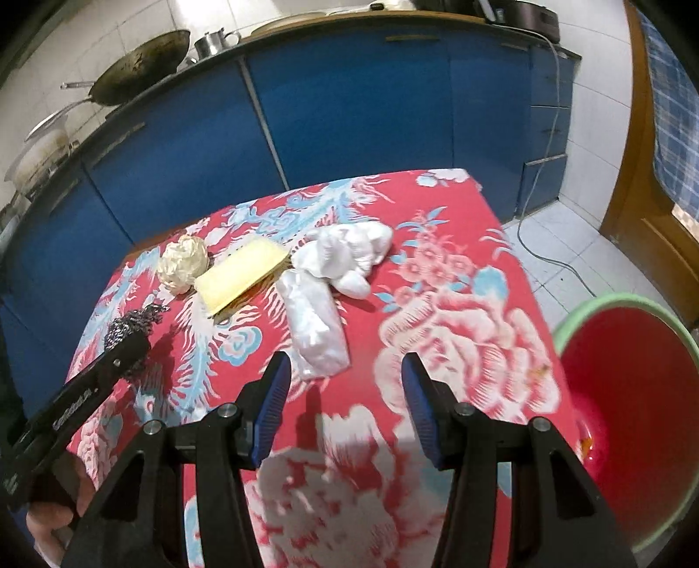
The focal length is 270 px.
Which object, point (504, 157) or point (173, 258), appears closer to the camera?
point (173, 258)

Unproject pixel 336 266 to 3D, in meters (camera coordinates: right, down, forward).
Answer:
(-0.007, -0.015, 0.177)

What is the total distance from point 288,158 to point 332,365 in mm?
494

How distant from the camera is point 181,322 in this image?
0.223 meters

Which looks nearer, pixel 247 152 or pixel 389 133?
pixel 247 152

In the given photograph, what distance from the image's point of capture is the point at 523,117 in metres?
0.617

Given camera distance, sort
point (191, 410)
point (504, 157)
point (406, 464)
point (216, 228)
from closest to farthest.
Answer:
point (406, 464) < point (191, 410) < point (216, 228) < point (504, 157)

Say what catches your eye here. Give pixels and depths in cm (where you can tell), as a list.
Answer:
- scourer (127,330): 15.3 cm
- white plastic wrappers (317,326): 15.0 cm
- paper ball (183,262): 22.1 cm
- wok (134,67)
- wooden door (641,209)
- sponge (239,275): 21.5 cm

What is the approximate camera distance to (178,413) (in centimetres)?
16.1

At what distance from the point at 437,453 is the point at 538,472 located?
3.2 centimetres

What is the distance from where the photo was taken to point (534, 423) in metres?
0.063

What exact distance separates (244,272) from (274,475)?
0.160 m

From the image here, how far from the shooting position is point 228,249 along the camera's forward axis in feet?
0.910

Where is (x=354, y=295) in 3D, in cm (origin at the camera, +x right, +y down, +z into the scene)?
(0.5, 0.4, 17.6)

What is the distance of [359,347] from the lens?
169mm

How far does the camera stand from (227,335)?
199 mm

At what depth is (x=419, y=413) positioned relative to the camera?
88mm

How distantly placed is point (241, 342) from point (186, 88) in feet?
1.569
